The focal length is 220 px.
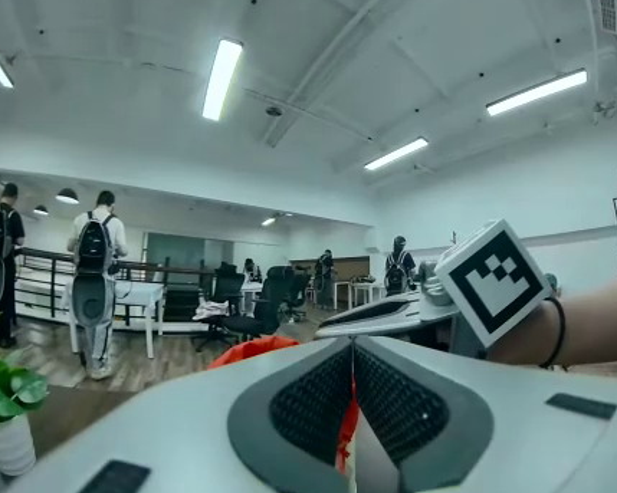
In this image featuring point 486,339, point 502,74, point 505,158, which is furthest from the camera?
point 505,158

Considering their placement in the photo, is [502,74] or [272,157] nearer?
[502,74]

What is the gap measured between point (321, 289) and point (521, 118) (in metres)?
5.282

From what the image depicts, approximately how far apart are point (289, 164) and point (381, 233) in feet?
8.354

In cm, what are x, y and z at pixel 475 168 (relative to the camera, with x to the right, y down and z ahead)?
(287.3, -134.1, 294.3)

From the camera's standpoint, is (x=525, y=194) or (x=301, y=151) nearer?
(x=525, y=194)

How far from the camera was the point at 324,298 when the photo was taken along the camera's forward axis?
5.465 meters

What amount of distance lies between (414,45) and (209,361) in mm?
4175

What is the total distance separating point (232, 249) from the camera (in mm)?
5583

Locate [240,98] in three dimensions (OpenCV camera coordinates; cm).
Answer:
(-108.6, -217.9, 283.5)

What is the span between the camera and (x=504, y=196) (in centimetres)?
255.1

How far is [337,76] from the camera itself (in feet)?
6.961

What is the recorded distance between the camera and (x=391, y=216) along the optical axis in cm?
454.8

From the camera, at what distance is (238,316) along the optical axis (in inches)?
103.51

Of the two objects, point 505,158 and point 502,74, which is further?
point 505,158

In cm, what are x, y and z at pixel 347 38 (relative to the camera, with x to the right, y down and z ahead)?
(33.5, -230.3, 176.5)

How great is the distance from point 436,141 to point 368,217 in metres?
2.237

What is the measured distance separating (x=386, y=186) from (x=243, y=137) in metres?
3.254

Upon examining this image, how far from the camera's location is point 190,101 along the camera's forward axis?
9.215 feet

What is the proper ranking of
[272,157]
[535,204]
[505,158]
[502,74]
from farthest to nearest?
[272,157], [505,158], [535,204], [502,74]

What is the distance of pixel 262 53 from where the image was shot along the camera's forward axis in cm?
207.9

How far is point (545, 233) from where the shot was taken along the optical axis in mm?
2017

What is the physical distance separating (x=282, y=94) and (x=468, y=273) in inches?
136.52
